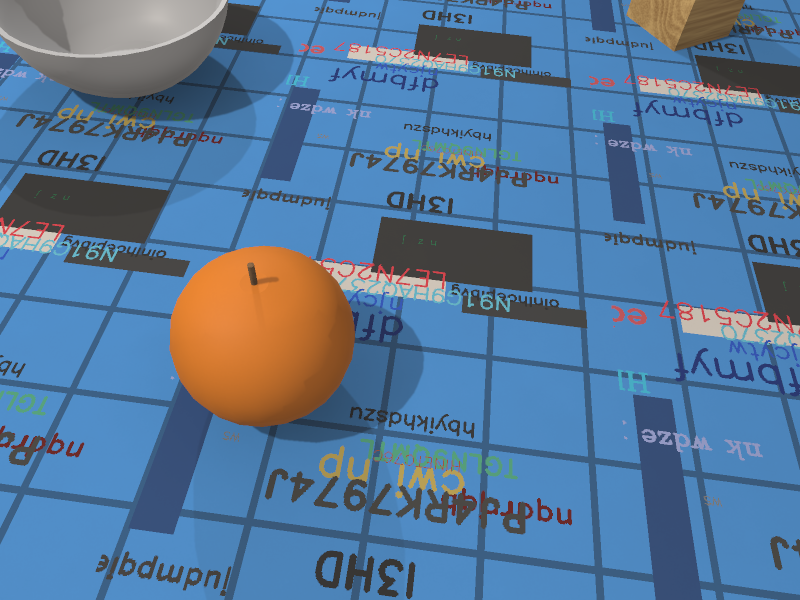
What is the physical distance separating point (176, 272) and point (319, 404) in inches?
4.73

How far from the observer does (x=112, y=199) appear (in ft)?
1.190

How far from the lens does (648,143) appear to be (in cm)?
41.6

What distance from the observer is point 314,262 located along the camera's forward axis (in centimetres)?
26.7

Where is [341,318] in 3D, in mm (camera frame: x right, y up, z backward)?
(-23, -7, -257)

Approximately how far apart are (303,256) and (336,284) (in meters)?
0.018

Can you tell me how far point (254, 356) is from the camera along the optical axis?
9.28 inches

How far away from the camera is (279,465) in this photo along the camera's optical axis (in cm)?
27.3

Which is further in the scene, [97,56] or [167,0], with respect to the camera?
[167,0]

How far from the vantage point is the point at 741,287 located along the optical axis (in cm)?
34.6

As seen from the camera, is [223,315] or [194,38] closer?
[223,315]

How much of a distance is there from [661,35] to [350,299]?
1.097 feet

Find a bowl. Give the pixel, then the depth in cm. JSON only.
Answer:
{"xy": [113, 35], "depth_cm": 45.1}

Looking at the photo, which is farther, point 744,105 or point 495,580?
point 744,105

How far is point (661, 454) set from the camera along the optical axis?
285 mm

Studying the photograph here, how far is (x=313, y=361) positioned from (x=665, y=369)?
172mm

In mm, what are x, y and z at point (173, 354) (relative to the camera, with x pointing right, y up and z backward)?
(-87, -21, -253)

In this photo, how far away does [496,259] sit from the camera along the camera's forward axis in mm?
349
